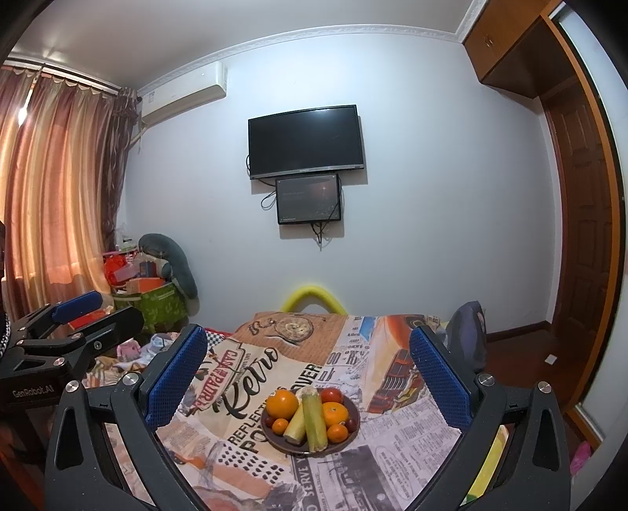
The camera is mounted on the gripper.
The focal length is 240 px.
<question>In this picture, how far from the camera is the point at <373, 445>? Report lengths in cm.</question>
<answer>33.5cm</answer>
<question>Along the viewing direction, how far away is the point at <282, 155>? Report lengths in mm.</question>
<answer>1431mm</answer>
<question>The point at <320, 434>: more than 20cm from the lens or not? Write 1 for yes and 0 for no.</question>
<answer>1</answer>
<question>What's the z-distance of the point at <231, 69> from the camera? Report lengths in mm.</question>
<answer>1441mm</answer>
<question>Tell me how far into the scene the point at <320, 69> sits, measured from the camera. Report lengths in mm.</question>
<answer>1353mm</answer>
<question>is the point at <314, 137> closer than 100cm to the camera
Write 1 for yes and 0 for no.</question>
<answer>0</answer>
